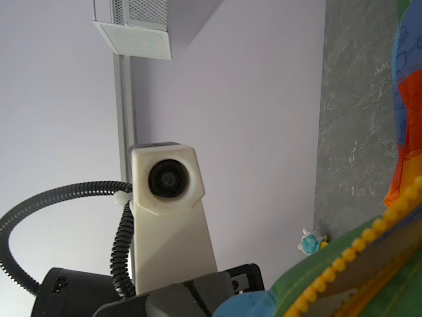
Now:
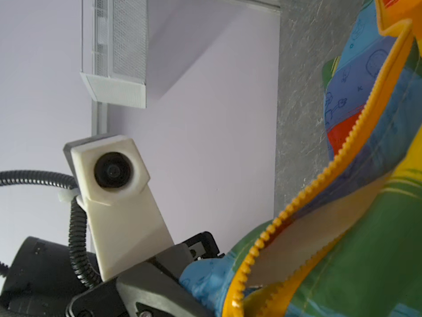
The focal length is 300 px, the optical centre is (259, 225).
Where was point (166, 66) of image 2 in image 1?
[192, 5]
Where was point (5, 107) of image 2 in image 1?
[25, 67]
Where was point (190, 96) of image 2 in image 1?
[221, 42]
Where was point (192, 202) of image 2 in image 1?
[225, 166]
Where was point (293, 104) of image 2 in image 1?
[344, 46]
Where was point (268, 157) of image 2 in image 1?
[311, 112]
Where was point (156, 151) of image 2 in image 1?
[185, 109]
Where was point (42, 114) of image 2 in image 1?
[64, 72]
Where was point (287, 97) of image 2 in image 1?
[337, 36]
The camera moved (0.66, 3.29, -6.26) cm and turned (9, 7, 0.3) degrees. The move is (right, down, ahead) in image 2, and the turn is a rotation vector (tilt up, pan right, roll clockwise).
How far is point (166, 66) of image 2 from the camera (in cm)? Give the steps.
Same point in image 1: (192, 5)
Lens distortion: small, but non-square pixels can throw off triangulation
Depth ≈ 66.8 cm
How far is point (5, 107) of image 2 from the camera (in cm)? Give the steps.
Same point in image 1: (25, 67)
Lens distortion: small, but non-square pixels can throw off triangulation
Depth ≈ 58.6 cm
